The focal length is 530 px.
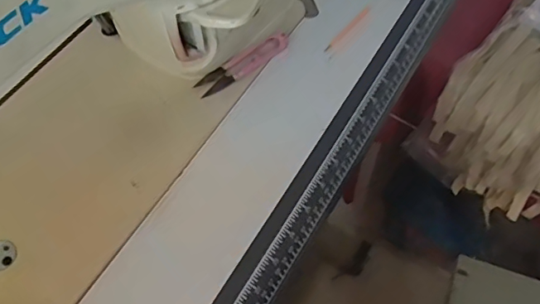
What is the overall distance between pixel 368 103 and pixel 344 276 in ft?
2.512

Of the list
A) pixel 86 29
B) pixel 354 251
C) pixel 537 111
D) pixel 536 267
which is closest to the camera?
pixel 86 29

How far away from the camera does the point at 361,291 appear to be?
1.172 metres

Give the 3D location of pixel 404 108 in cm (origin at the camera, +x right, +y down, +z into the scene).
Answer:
(21.3, -6.9, 84.9)

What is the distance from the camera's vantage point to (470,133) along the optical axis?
0.723 metres

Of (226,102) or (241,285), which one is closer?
(241,285)

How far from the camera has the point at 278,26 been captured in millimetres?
519

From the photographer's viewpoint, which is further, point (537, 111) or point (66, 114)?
point (537, 111)

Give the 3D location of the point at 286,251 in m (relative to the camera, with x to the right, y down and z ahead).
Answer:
(0.013, 0.076, 0.402)

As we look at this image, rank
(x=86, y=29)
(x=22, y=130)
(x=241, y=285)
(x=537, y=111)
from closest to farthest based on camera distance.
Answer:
(x=241, y=285)
(x=22, y=130)
(x=86, y=29)
(x=537, y=111)

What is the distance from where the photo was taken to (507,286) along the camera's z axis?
66.6cm

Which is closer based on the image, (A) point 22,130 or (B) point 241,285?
(B) point 241,285

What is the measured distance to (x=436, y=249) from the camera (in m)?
1.079

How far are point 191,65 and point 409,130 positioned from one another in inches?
19.62

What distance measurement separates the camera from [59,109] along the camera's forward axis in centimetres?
48.4

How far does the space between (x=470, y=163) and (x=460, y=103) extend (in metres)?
0.093

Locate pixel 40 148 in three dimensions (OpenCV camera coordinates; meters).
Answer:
(-0.200, -0.003, 0.460)

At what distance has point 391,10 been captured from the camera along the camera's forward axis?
1.794ft

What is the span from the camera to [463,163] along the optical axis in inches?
30.28

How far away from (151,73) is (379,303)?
859 mm

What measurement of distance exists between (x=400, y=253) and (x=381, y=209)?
4.39 inches

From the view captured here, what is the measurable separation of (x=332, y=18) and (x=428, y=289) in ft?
2.519

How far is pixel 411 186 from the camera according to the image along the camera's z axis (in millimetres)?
1025
